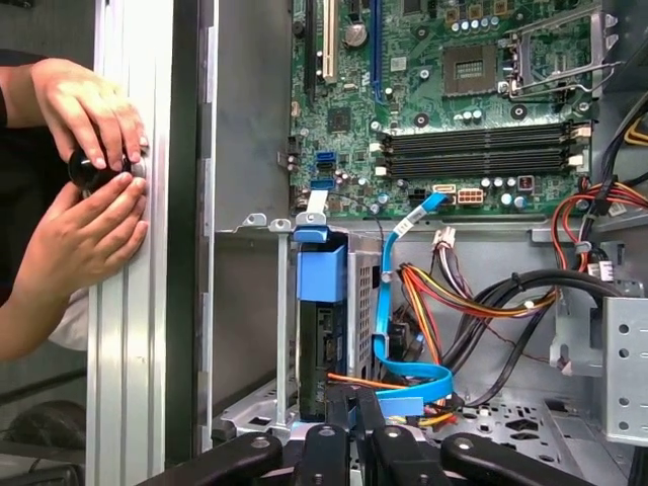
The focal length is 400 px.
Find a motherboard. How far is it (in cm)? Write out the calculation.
Position in the image: (460, 98)
Endpoints: (291, 109), (594, 109)
Size in the image = 594 - 291 = 303 px
Physical size ≈ 24.5 cm
Distance = focal length × physical size / size in the image = 400 × 24.5 / 303 = 32.3 cm
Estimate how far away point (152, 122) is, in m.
0.451
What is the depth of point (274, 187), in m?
0.356
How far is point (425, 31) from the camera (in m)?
0.336
